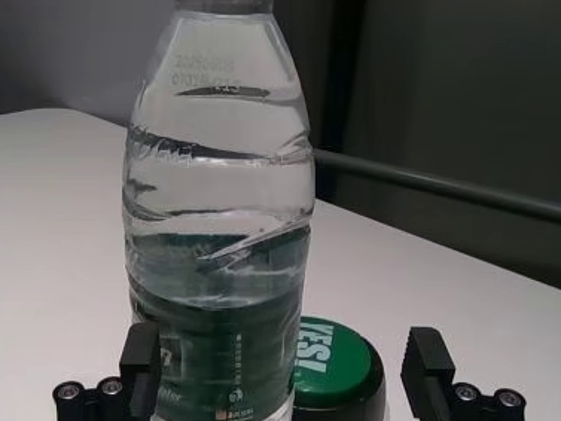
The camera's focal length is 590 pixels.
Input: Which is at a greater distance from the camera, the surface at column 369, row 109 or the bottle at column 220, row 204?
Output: surface at column 369, row 109
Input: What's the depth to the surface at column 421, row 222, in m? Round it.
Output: 1.00
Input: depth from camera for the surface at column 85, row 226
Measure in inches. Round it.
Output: 19
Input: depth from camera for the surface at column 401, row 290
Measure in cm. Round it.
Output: 44
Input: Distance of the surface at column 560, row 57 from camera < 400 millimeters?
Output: Nope
